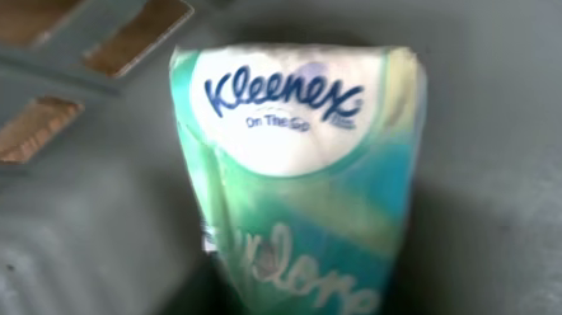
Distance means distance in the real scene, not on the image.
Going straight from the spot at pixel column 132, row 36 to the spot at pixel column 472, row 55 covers 77 millimetres.
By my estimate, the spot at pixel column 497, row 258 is 91 millimetres from the camera.
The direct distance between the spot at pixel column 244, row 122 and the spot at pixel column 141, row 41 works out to 41 millimetres.
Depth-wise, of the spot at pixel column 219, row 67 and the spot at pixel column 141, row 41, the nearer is the spot at pixel column 219, row 67.
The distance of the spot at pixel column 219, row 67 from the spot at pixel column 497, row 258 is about 72 millimetres.
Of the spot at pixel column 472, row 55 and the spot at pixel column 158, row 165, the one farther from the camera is the spot at pixel column 158, row 165.
